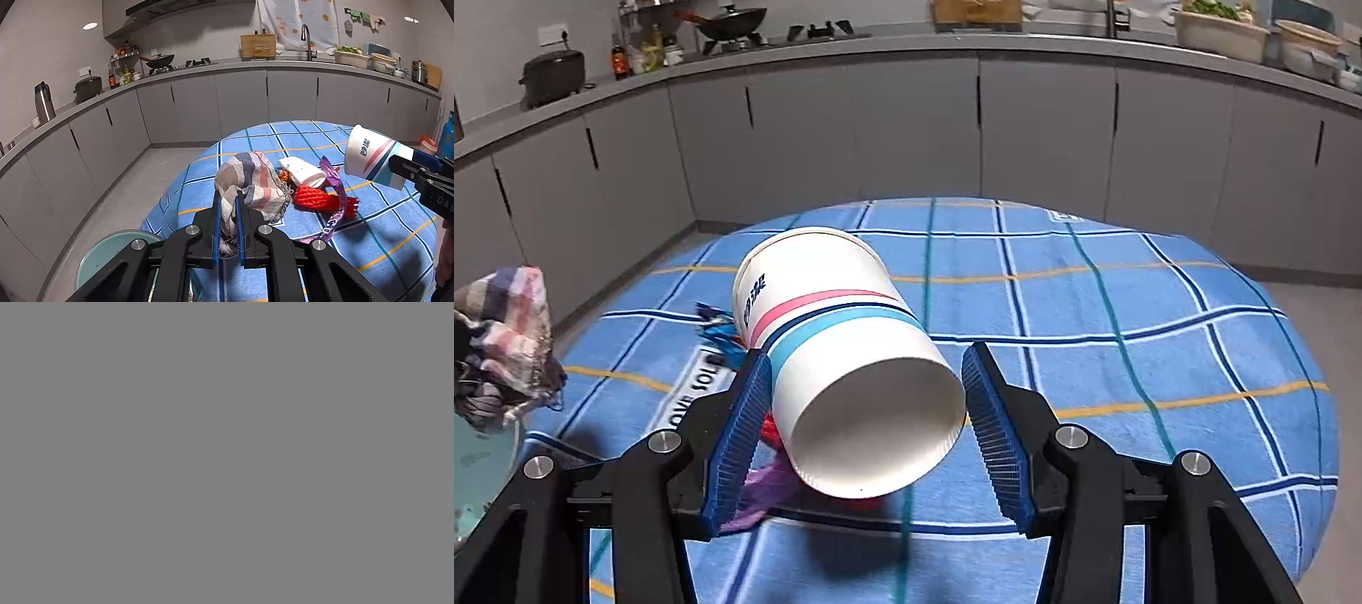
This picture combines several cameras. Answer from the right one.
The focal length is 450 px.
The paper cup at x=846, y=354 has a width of 44 millimeters.
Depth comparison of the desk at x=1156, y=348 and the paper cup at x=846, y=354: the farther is the desk.
